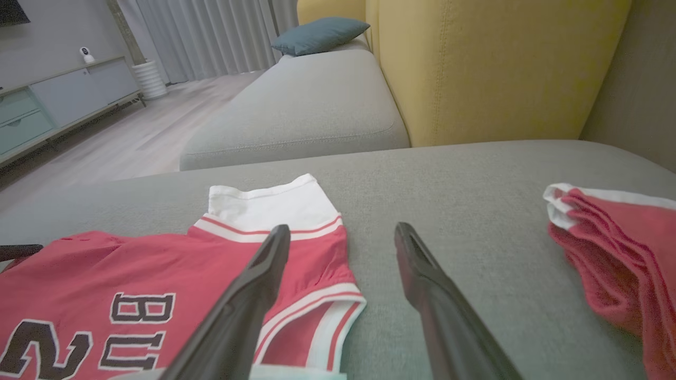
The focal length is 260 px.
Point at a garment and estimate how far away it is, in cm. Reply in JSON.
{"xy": [111, 296], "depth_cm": 21.5}
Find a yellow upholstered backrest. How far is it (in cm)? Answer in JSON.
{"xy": [494, 64], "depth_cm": 40.2}
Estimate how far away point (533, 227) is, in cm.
22.9
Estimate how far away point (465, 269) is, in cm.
20.4
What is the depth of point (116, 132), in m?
2.043
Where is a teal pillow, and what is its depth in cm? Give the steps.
Location: (329, 32)
Endpoints: (278, 50), (362, 21)
Apparent size = sqrt((362 - 278)**2 + (50 - 21)**2) = 89 px
Physical size ~ 51.8 cm
Depth = focal length * physical size / apparent size = 260 * 51.8 / 89 = 151.3 cm
